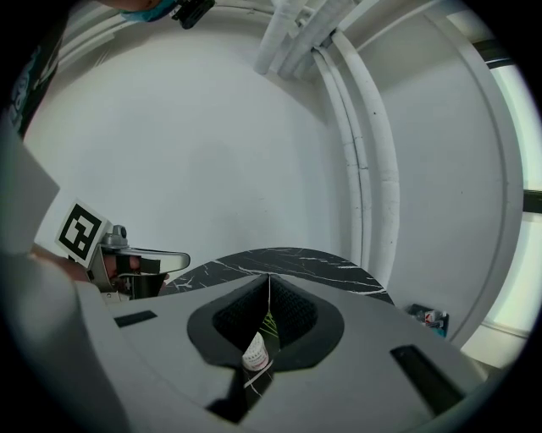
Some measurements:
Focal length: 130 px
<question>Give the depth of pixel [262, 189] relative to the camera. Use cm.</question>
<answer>72.7 centimeters</answer>
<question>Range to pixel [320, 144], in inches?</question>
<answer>32.9 inches</answer>
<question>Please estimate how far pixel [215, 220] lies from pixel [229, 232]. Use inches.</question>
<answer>4.1 inches</answer>
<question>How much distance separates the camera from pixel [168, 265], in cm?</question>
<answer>13.8 centimeters</answer>
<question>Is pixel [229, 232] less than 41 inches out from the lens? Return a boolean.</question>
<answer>true</answer>
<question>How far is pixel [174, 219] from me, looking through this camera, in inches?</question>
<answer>22.8 inches</answer>
